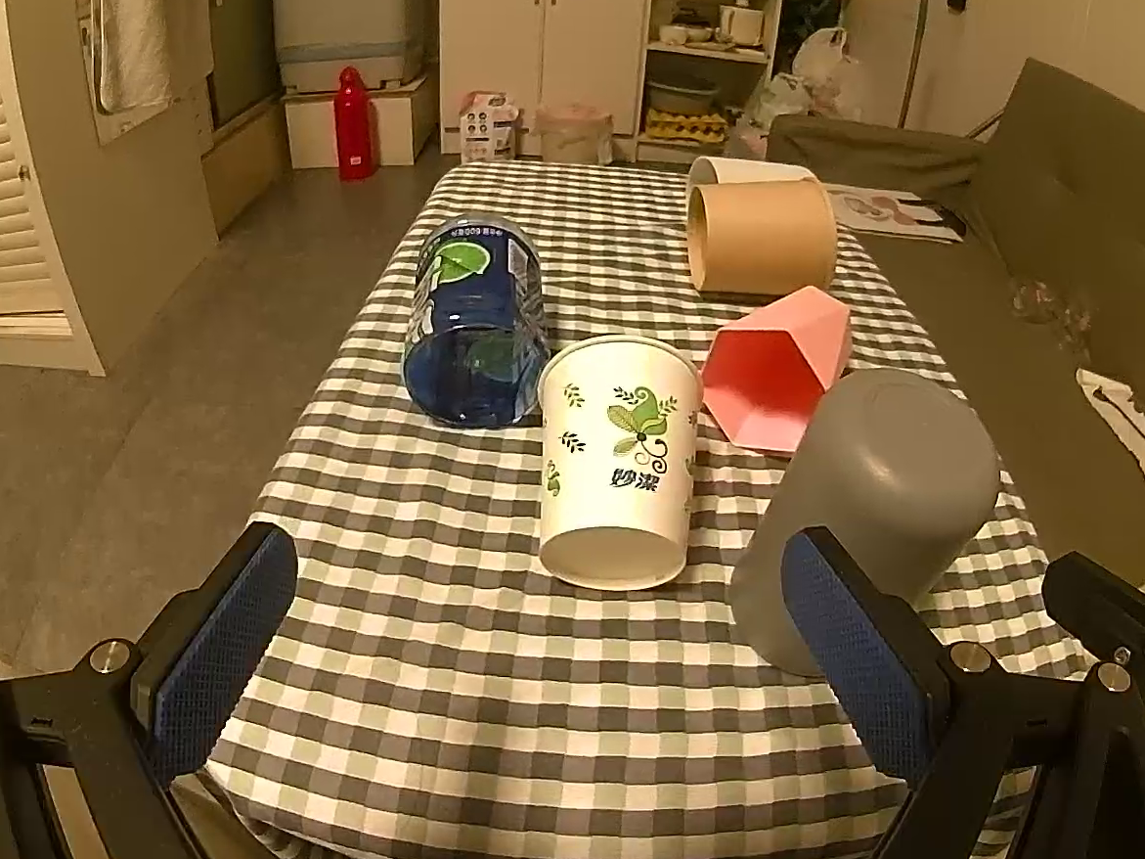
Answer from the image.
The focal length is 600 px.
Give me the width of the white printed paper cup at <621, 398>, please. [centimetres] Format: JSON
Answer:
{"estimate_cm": 5.5}
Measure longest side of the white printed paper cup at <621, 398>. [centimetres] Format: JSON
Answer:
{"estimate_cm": 9.8}
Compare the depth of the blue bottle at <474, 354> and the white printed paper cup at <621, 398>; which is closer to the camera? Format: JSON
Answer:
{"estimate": "white printed paper cup"}
